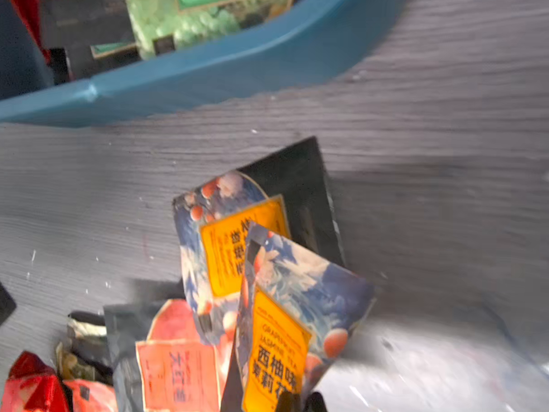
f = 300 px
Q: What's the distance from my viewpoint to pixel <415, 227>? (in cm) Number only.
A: 12.2
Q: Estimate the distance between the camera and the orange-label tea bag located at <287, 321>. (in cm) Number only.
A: 8.8
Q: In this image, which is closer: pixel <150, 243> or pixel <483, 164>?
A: pixel <483, 164>
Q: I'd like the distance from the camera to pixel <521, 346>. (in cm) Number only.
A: 10.5
